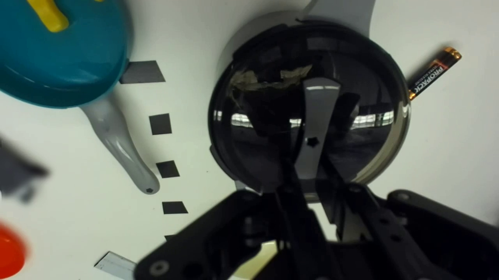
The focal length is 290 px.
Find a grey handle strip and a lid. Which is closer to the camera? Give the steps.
Grey handle strip: at (104, 115), depth ≈ 22.3 cm
Lid: at (302, 53), depth ≈ 14.0 cm
Comparison: 14.0 < 22.3
Closer to the camera: lid
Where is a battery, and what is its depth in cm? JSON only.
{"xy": [449, 56], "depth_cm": 22.7}
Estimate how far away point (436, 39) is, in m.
0.23
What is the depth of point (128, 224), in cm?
31.6
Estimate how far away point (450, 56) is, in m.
0.23
